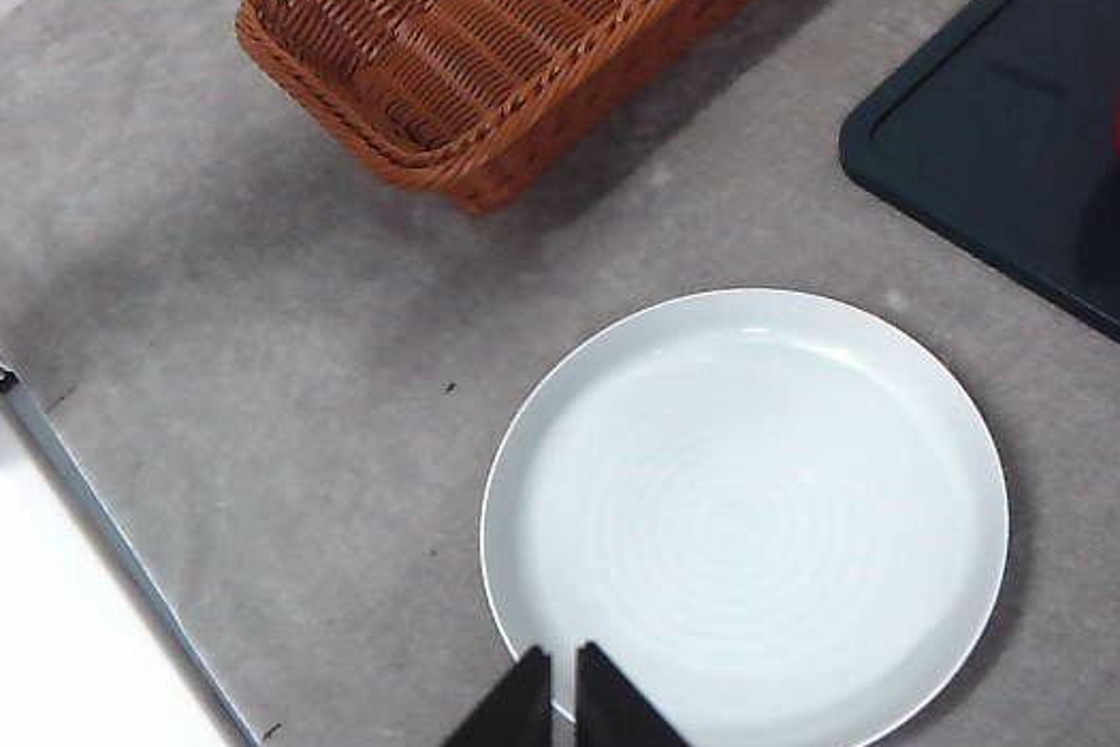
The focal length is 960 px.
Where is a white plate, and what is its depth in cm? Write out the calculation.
Location: (747, 491)
Endpoints: (505, 435), (988, 614)
Span in pixels = sqrt((988 - 505)^2 + (614 - 435)^2) = 515 px
Physical span ≈ 18.5 cm
Distance from the camera = focal length * physical span / span in pixels = 960 * 18.5 / 515 = 34.5 cm
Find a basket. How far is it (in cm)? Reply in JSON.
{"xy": [453, 58], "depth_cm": 50.7}
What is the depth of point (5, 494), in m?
0.467
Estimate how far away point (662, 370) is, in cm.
39.2
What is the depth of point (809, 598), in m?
0.338
